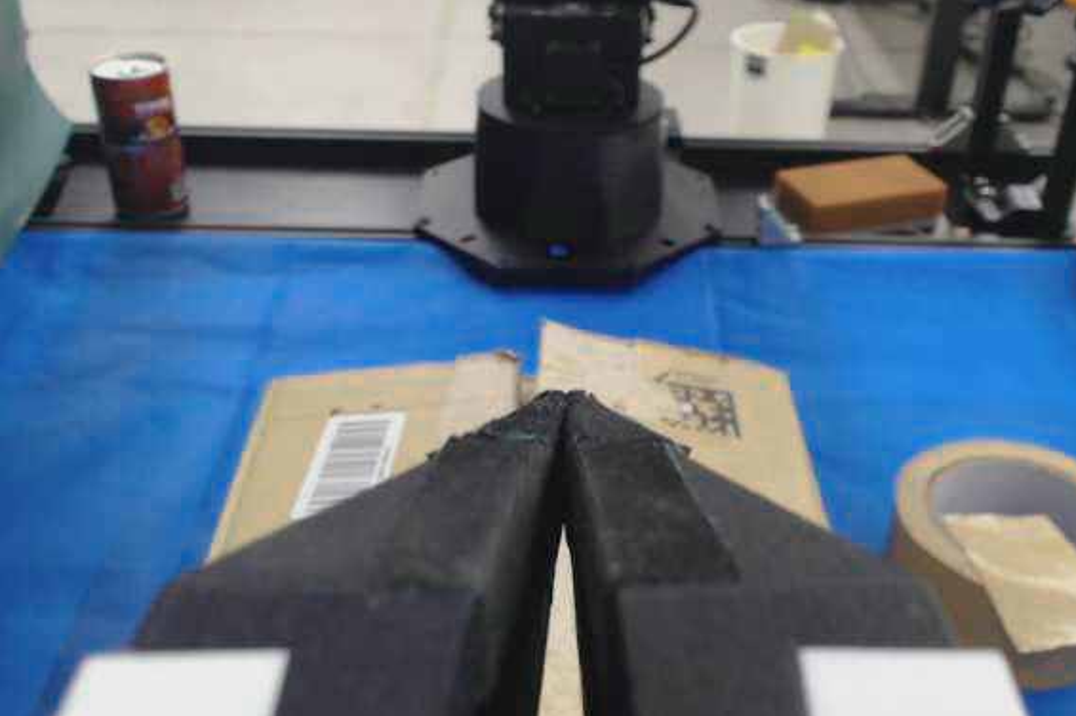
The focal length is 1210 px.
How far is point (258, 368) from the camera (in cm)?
65.1
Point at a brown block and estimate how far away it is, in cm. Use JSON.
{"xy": [857, 191], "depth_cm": 81.9}
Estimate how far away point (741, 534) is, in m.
0.089
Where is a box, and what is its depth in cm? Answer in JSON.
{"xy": [349, 438], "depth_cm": 44.5}
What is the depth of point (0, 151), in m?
0.782
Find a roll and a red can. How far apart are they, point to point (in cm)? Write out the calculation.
Roll: pixel (1021, 539), depth ≈ 49.5 cm
Red can: pixel (138, 134), depth ≈ 80.9 cm
Difference across the image ≈ 52.3 cm
Depth difference = 80.9 - 49.5 = 31.4 cm
Total distance = √(difference across the image² + depth difference²) = √(52.3² + 31.4²) = 61.0 cm
